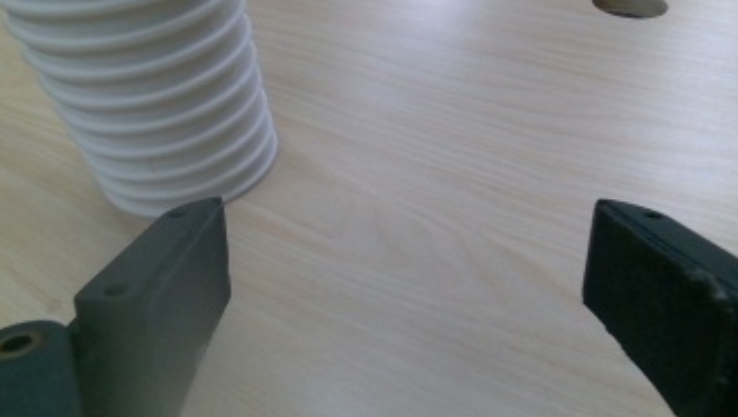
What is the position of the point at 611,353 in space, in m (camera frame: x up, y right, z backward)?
(-0.048, 0.080, -0.162)

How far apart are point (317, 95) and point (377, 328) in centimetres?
15.4

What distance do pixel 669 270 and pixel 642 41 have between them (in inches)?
11.06

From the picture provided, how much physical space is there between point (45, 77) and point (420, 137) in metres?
0.162

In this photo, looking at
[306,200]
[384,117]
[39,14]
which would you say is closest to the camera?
[39,14]

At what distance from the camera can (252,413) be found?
155 millimetres

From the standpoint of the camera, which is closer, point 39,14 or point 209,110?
point 39,14

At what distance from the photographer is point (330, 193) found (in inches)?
8.71

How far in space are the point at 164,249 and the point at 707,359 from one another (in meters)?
0.083

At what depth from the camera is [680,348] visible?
0.245 feet

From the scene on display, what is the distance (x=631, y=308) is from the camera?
0.281 ft

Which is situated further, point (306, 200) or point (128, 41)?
point (306, 200)

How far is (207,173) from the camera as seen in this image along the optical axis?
20.6 centimetres

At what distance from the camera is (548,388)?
15.5 centimetres

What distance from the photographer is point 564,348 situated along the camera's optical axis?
164 mm

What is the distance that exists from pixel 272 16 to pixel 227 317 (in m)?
0.253

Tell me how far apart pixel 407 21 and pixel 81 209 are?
0.771 ft

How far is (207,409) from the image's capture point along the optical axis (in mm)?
156

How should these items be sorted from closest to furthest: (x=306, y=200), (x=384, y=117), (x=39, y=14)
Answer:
(x=39, y=14), (x=306, y=200), (x=384, y=117)

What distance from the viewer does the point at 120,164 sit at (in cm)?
19.6

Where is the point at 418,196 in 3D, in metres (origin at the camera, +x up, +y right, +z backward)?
(0.006, 0.022, -0.216)

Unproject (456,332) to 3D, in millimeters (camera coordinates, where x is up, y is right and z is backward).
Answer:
(-43, 30, -170)
